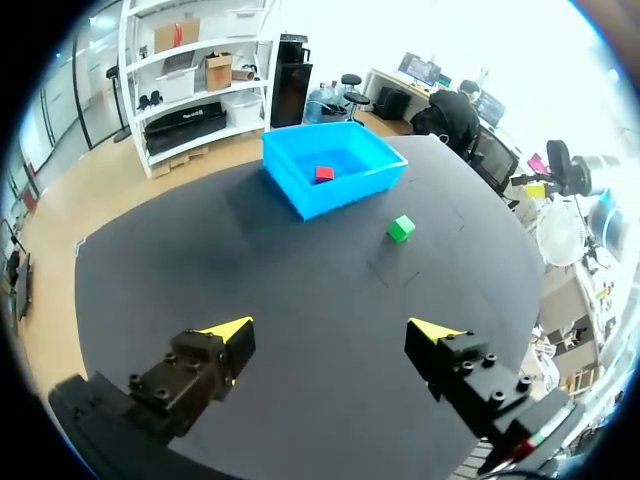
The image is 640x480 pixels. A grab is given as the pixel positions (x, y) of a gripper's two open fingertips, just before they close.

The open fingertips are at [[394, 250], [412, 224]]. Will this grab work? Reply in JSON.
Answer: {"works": true}

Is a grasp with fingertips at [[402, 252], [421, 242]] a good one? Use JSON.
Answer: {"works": false, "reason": "misses"}

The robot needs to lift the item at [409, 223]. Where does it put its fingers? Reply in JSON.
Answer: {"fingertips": [[390, 217], [410, 249]]}

